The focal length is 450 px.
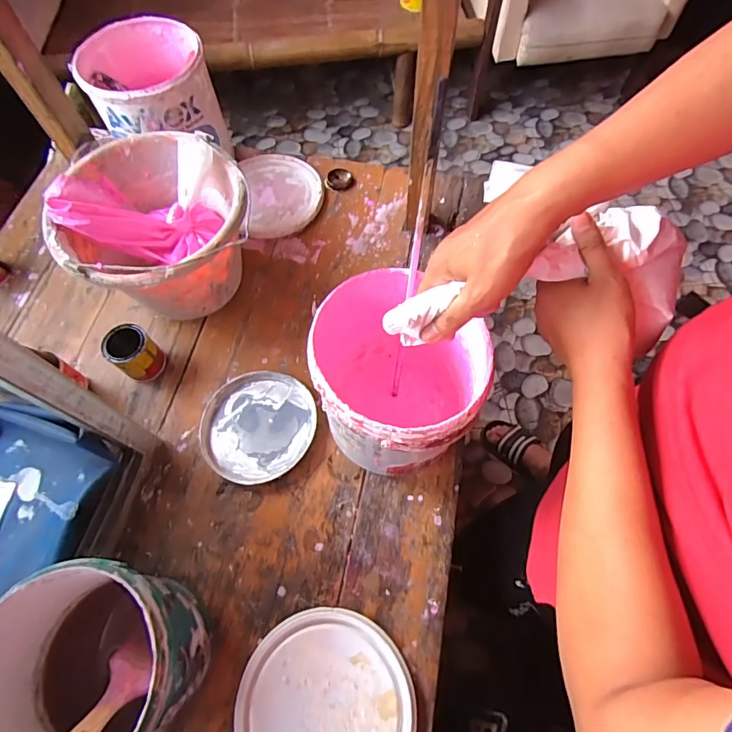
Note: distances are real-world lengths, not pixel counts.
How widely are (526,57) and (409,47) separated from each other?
42.5cm

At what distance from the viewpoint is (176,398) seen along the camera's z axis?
624 mm

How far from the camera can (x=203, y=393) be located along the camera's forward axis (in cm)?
62.4

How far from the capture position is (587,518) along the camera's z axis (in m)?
0.31

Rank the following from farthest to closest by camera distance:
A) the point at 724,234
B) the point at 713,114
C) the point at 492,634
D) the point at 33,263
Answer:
the point at 724,234 > the point at 492,634 > the point at 33,263 > the point at 713,114

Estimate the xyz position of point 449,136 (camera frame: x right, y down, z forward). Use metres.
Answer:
(0.354, -0.970, 1.911)

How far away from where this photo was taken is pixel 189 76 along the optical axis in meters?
0.65

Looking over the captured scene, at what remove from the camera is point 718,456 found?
282mm

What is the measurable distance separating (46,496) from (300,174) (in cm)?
61.2

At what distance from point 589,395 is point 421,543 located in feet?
0.94

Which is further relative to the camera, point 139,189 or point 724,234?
point 724,234

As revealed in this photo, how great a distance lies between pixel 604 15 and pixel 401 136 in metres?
0.80

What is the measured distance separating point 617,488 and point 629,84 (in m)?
2.33

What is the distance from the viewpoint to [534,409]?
53.37 inches

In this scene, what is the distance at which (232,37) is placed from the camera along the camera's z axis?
1728mm

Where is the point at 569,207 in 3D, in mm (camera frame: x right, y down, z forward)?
(138, -107, 308)

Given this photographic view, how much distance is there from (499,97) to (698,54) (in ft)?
6.53

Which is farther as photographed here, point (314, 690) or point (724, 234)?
point (724, 234)

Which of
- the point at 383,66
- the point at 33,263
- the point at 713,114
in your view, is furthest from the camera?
the point at 383,66

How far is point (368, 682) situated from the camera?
47.0 cm

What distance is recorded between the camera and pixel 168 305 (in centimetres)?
62.7

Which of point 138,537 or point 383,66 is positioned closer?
point 138,537

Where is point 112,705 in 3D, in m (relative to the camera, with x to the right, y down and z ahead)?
(-0.224, 0.299, 0.399)
